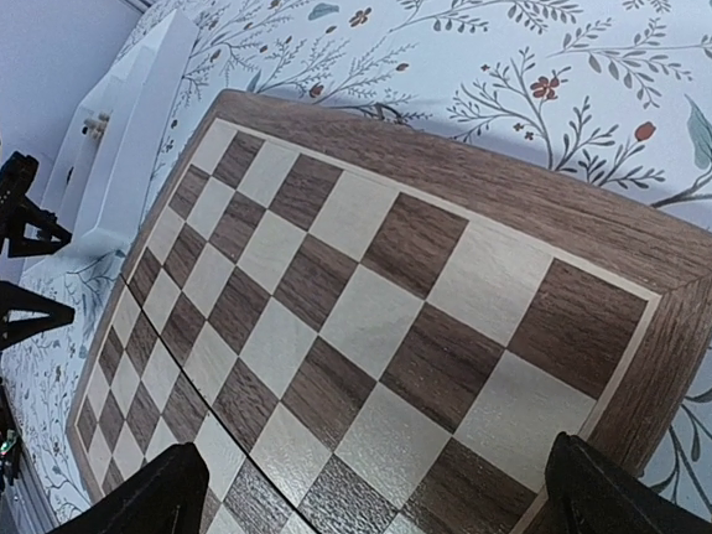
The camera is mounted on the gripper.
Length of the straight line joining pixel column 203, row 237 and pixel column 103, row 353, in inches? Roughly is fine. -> 5
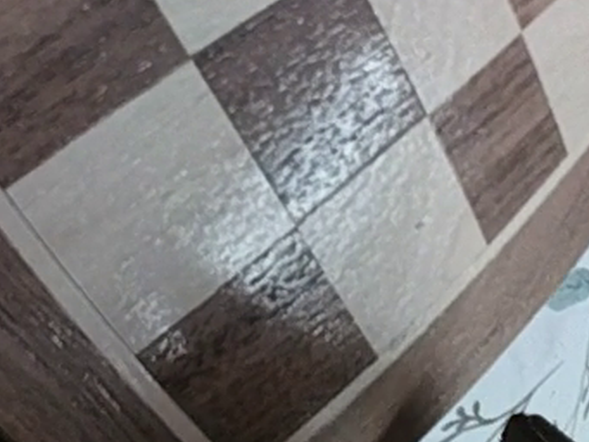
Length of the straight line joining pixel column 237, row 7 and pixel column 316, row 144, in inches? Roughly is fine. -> 1
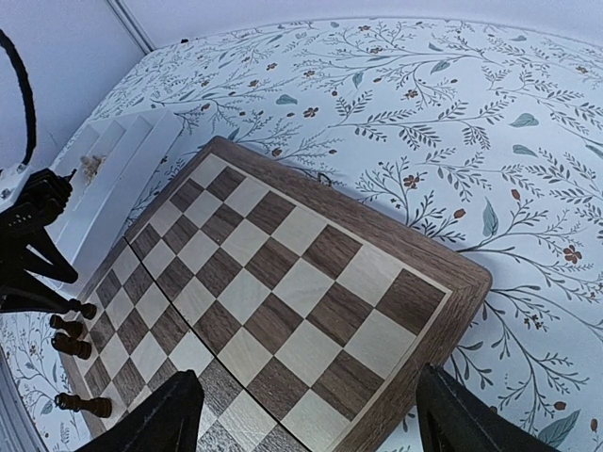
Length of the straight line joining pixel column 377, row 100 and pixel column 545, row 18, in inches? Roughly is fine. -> 12
